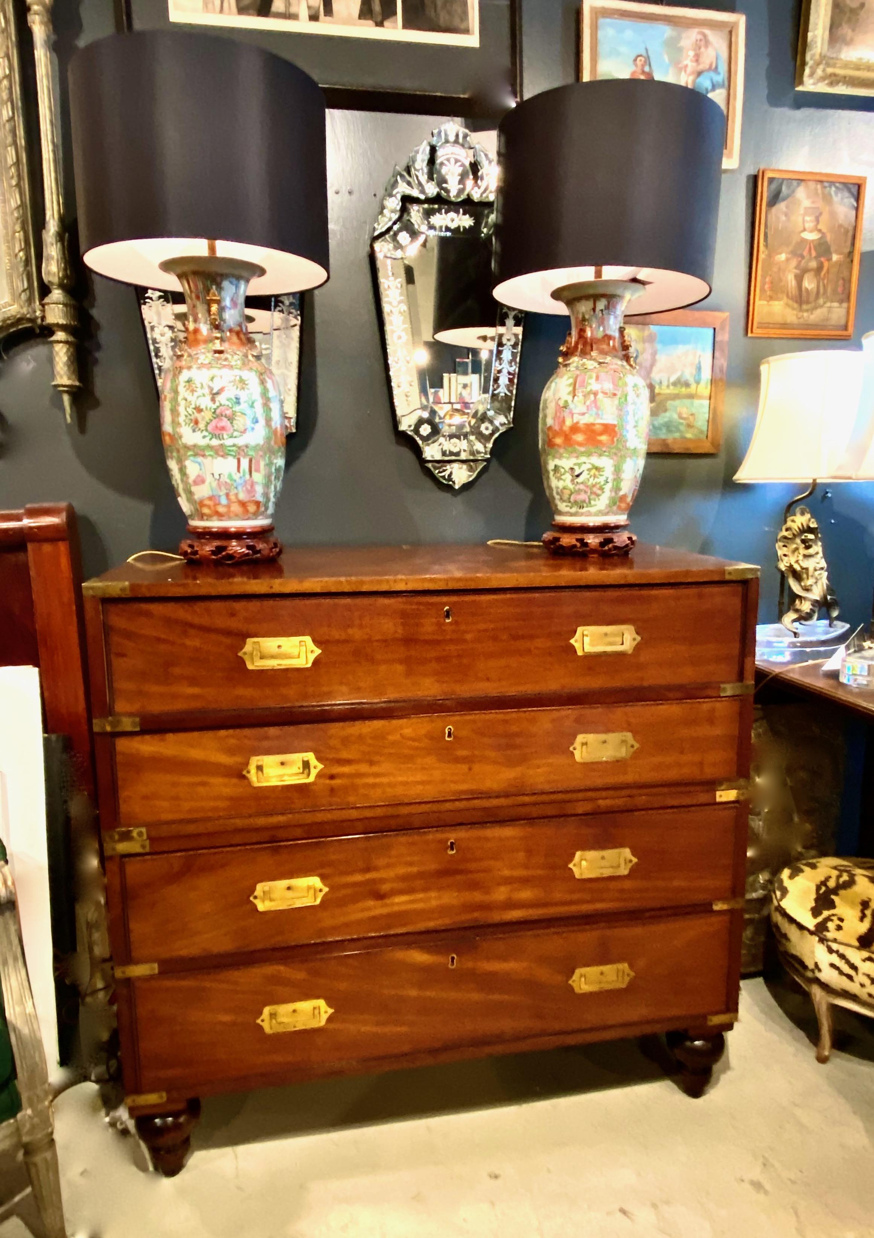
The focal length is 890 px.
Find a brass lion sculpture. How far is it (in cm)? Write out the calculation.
Position in the image: (805, 570)
Edges: (797, 508), (797, 634)
Apparent size = 634 - 508 = 126 px
True size ~ 25.6 cm
Distance = focal length * true size / apparent size = 890 * 25.6 / 126 = 180.8 cm
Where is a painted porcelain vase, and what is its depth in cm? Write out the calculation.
Position in the image: (221, 406)
Edges: (208, 257), (230, 533)
Apparent size = sqrt((230 - 208)**2 + (533 - 257)**2) = 277 px
True size ~ 42.8 cm
Distance = focal length * true size / apparent size = 890 * 42.8 / 277 = 137.5 cm
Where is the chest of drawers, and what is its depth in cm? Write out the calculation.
Position in the image: (416, 809)
Edges: (109, 868), (748, 749)
Apparent size = sqrt((748 - 109)**2 + (868 - 749)**2) = 650 px
True size ~ 102.0 cm
Distance = focal length * true size / apparent size = 890 * 102.0 / 650 = 139.7 cm
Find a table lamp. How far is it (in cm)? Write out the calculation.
Position in the image: (210, 234)
Edges: (181, 34), (244, 557)
Apparent size = sqrt((244 - 181)**2 + (557 - 34)**2) = 527 px
True size ~ 77.6 cm
Distance = focal length * true size / apparent size = 890 * 77.6 / 527 = 131.1 cm
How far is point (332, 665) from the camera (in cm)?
132.1
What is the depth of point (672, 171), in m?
1.391
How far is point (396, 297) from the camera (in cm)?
171.2
